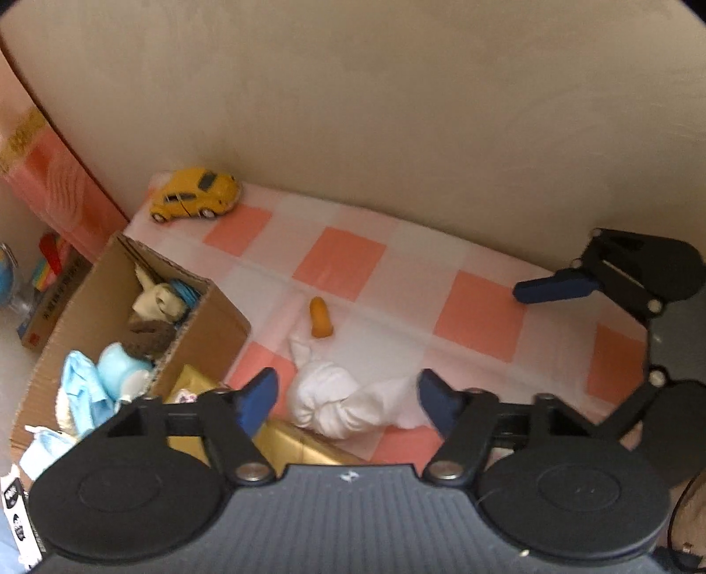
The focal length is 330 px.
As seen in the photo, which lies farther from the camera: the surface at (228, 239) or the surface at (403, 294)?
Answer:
the surface at (228, 239)
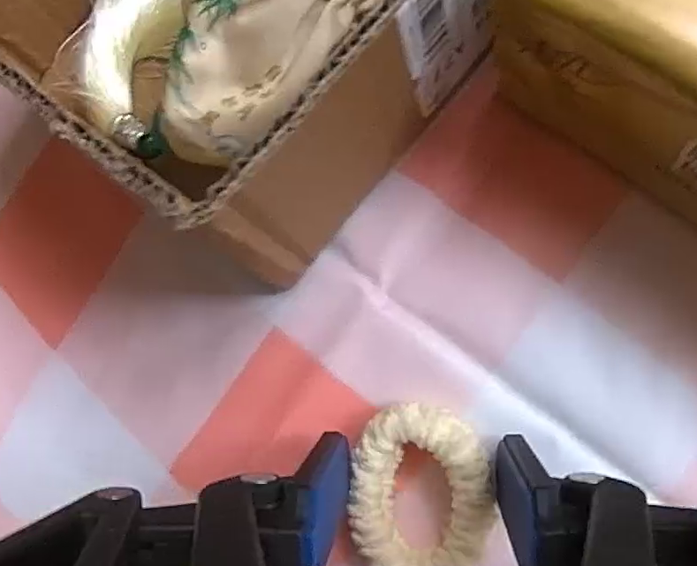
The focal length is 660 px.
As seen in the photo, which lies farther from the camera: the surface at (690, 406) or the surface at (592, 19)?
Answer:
the surface at (690, 406)
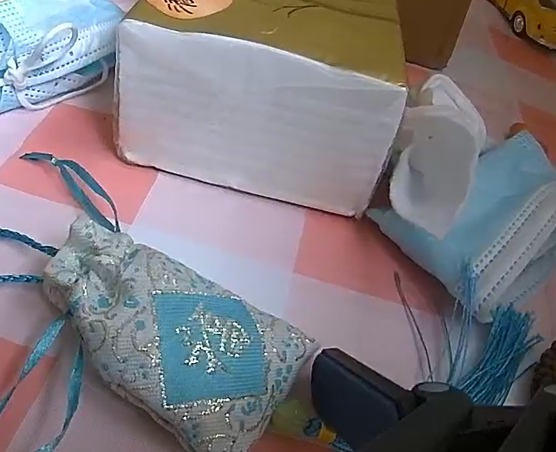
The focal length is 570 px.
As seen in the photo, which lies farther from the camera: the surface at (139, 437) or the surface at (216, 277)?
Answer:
the surface at (216, 277)
